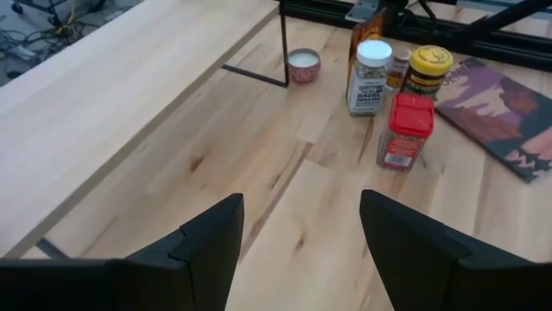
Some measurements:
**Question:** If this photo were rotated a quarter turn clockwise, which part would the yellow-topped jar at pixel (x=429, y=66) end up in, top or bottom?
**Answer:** Bottom.

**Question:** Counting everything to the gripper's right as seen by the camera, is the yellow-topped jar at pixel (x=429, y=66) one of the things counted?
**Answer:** Yes.

